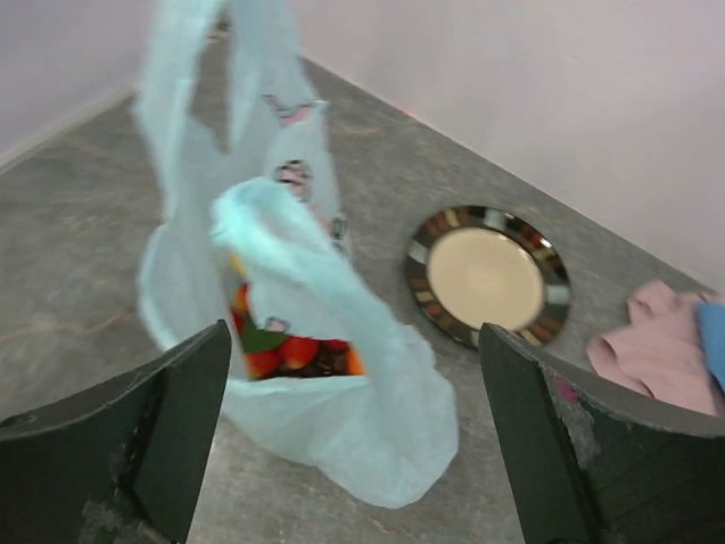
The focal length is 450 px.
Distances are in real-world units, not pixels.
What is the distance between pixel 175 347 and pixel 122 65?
2.632 feet

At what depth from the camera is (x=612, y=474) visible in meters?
0.073

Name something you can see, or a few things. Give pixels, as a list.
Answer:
- bag [373, 430]

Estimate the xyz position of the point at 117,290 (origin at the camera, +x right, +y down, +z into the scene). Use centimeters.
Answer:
(-29.2, 2.2, 52.5)

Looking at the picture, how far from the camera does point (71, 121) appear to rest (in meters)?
0.664

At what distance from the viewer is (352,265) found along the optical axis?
1.925ft

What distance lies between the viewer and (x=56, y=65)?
2.129ft

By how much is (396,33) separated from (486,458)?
599mm

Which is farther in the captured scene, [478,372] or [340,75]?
[340,75]

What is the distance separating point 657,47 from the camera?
0.497 metres

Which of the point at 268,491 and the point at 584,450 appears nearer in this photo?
the point at 584,450

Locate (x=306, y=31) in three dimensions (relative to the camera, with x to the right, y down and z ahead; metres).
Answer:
(-0.095, -0.412, 0.756)

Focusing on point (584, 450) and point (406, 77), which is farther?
point (406, 77)

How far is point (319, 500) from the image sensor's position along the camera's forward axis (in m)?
0.443

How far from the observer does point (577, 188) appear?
67.0 centimetres

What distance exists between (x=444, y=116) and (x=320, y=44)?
252 mm

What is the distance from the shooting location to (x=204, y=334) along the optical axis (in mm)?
132
